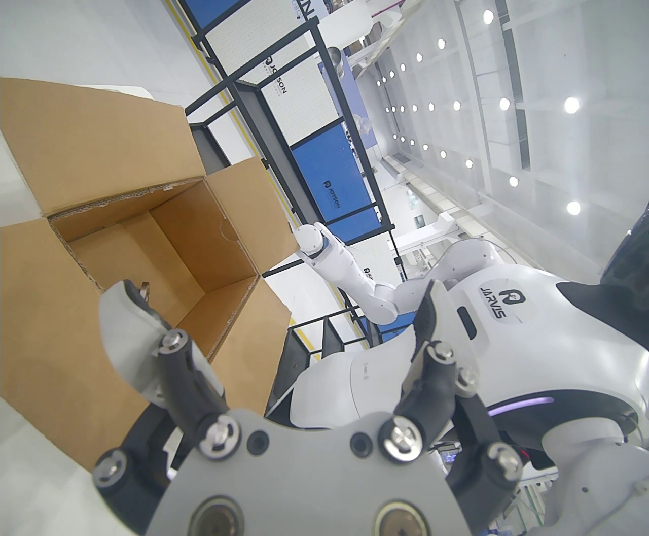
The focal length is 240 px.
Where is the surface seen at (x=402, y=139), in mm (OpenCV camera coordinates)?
(2527, -3601, 6479)

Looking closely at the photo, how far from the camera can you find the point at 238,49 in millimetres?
2393

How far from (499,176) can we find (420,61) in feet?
9.990

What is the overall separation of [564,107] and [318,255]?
5046mm

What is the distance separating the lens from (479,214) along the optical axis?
526.3cm

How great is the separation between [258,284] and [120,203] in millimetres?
281

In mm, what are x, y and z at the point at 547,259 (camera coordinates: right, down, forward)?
(4303, -234, 4163)

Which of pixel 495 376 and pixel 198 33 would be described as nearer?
pixel 495 376

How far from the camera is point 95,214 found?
0.282m

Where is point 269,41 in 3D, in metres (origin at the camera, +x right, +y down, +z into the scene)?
(-0.407, -2.350, 2.351)

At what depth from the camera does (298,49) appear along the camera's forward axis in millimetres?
2372

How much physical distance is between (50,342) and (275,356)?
1.103ft

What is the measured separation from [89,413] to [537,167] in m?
6.012

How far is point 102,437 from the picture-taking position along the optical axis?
166 millimetres

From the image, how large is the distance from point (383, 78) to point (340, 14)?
102.59 inches

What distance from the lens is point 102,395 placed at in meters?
0.181

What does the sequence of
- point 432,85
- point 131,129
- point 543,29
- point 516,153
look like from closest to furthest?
1. point 131,129
2. point 543,29
3. point 516,153
4. point 432,85

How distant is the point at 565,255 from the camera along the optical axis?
390.6cm

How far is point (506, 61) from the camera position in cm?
356.3

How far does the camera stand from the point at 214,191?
470mm

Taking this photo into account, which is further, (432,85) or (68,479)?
(432,85)

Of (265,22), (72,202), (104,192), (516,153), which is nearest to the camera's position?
(72,202)

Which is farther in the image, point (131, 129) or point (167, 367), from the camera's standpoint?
point (131, 129)
